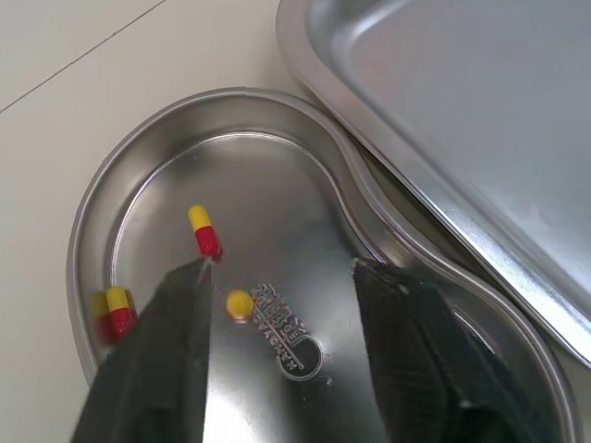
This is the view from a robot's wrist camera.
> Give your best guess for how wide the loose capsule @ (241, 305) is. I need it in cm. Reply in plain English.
I'd estimate 1.1 cm.
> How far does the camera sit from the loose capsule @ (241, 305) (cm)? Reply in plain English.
The camera is 15.8 cm from the loose capsule @ (241, 305).
